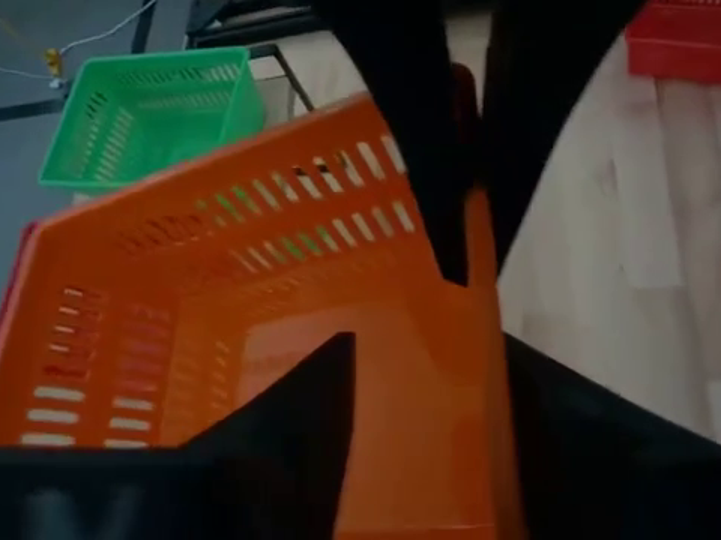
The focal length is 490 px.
Query: Robot self-check: advance 6 inches in gripper direction; still short of the green basket at <167, 105>?
1. No
2. Yes
Result: 2. Yes
Query: up/down in my cam frame to face the green basket at <167, 105>
1. down
2. up
Result: 2. up
Query: Do you know how far the fingertips are from the orange basket at <191, 279>?
1. 57.0 inches
2. 12.9 inches
3. 6.2 inches
4. 27.1 inches
Result: 3. 6.2 inches
Query: Tell me if the green basket at <167, 105> is further right than the fingers.
1. Yes
2. No
Result: 2. No
